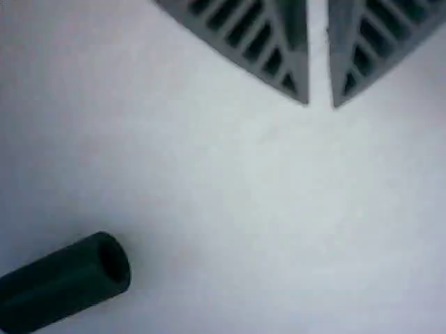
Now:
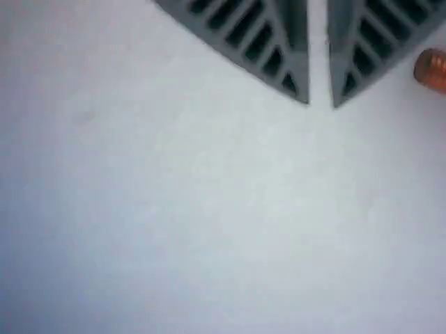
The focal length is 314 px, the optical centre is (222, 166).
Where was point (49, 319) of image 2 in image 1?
out of view
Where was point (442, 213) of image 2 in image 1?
[348, 212]
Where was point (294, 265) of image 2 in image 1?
[217, 272]
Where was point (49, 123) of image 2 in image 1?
out of view
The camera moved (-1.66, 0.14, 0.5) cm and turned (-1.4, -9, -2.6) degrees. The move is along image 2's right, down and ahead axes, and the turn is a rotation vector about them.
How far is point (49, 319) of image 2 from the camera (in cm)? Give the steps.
Same point in image 1: out of view, so can't triangulate
Depth: about 17.7 cm
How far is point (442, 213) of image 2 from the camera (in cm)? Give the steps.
Same point in image 1: (348, 212)
Lens distortion: small
Corrected for the turn = (348, 212) rotated by (1.4, 9, 2.6) degrees = (407, 215)
Disparity in x = 407 - 442 = -35 px
Pixels from centre = 407 - 222 = 185 px
Depth = (focal length * move right - pixels from centre * move ahead) / disparity = (314 * (-1.66) - 185 * 0.5) / (-35) = (-521.24 - 92.5) / (-35) = -613.74 / (-35) = 17.5 cm
